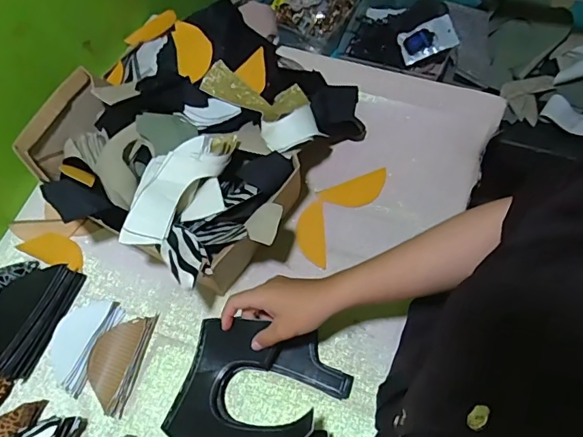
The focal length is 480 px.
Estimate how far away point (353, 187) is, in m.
0.692
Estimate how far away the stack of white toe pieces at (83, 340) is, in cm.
60.3
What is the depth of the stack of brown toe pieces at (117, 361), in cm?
59.6
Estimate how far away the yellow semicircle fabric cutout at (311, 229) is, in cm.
66.8
